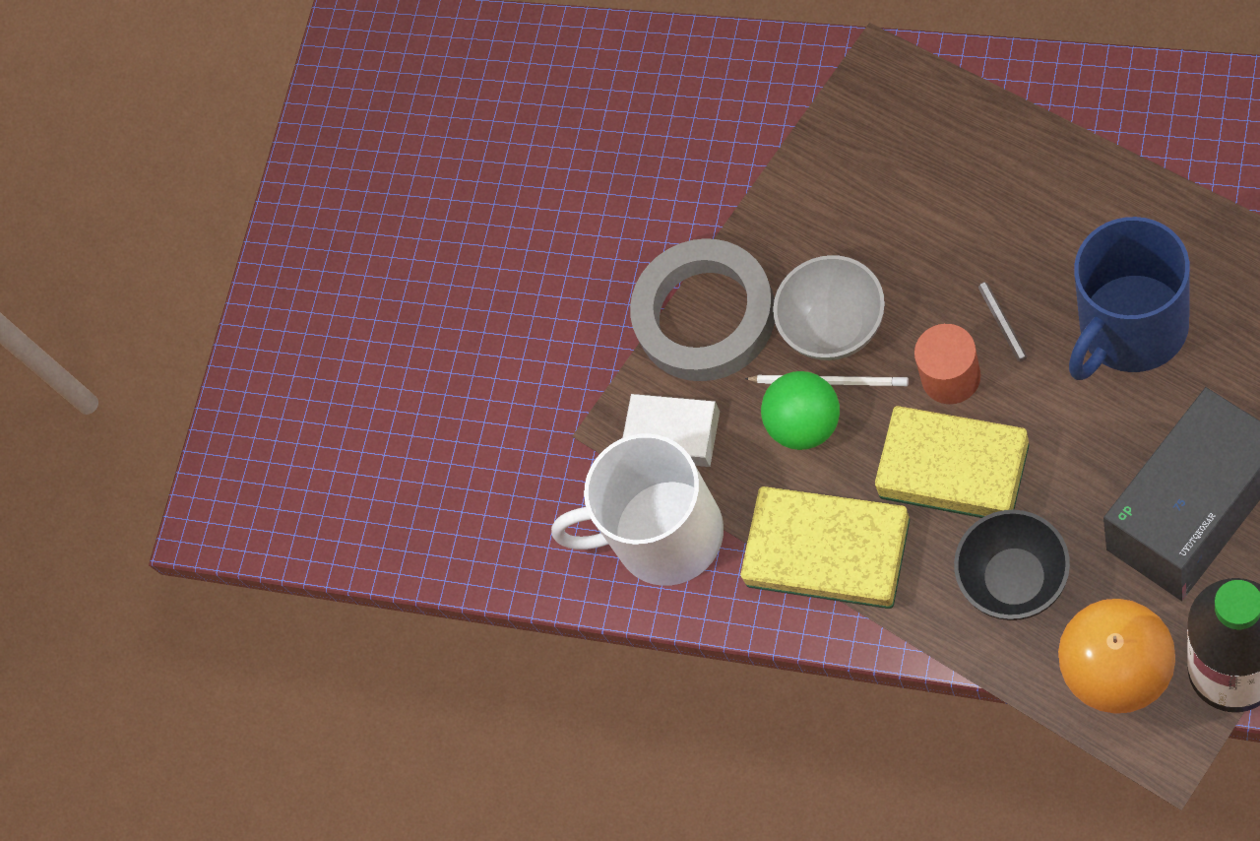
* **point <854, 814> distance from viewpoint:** 2.54 m
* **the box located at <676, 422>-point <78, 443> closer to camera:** the box located at <676, 422>
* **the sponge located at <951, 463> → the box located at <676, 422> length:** 0.22 m
